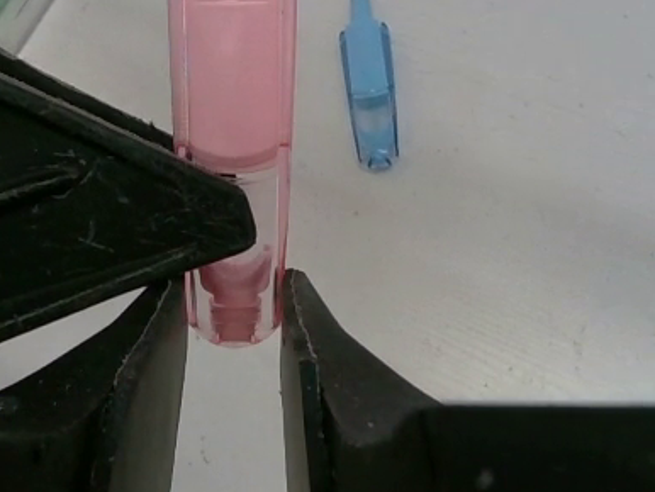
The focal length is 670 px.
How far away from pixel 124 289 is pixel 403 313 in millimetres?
205

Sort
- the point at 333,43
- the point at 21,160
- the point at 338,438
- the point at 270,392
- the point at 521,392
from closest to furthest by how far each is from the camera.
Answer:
1. the point at 338,438
2. the point at 21,160
3. the point at 521,392
4. the point at 270,392
5. the point at 333,43

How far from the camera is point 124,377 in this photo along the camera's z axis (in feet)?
0.283

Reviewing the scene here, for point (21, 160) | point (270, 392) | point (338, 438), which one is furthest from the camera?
point (270, 392)

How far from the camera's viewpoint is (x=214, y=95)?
0.131m

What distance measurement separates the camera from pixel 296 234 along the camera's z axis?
13.29 inches

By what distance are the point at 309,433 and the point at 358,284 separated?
245 millimetres

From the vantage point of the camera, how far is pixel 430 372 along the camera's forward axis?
0.994ft

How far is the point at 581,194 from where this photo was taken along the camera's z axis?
0.315 meters

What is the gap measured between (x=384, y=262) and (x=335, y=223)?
3.2 cm

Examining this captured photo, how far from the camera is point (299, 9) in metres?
0.384

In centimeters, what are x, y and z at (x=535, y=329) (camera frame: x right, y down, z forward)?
(9.0, 3.6, 30.0)

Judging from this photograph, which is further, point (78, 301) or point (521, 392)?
point (521, 392)

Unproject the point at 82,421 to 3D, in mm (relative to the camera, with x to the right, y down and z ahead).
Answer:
(-25, 18, 67)

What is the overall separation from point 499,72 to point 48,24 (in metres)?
0.293

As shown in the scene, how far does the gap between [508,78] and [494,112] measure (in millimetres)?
20

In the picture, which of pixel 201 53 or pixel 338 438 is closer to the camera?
pixel 338 438

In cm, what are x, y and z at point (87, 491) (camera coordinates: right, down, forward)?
(-2.3, 2.4, 6.4)

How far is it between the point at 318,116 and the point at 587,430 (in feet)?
1.091

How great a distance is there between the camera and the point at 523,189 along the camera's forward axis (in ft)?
1.056

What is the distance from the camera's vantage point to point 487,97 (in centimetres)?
34.1

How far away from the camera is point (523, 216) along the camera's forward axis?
1.042 feet

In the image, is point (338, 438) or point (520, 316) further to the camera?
point (520, 316)
